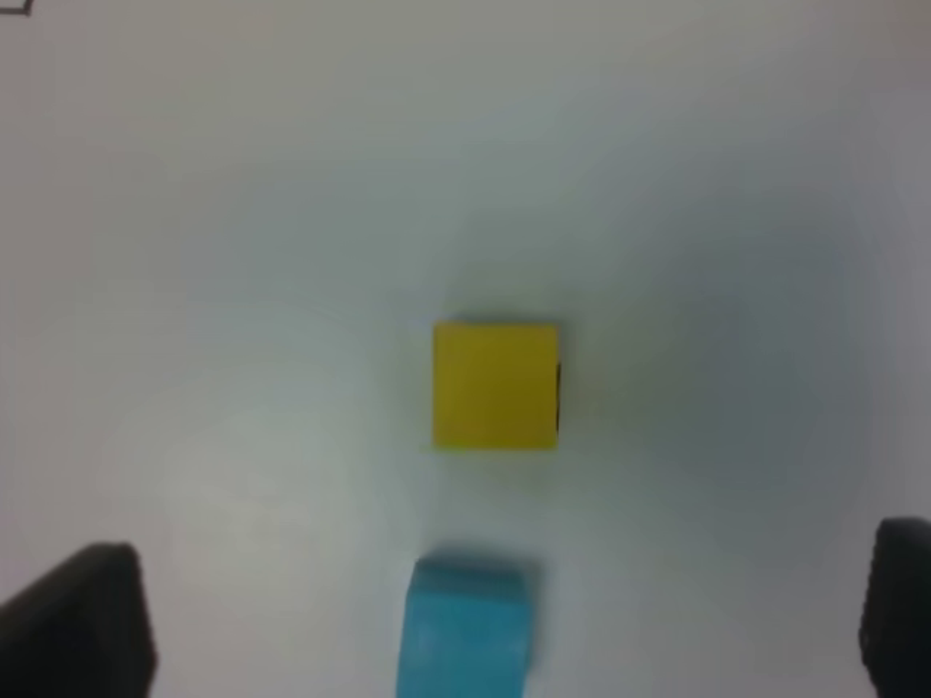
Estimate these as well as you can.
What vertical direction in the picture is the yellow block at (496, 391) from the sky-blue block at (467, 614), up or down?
up
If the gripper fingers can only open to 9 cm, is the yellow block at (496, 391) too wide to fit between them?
nope
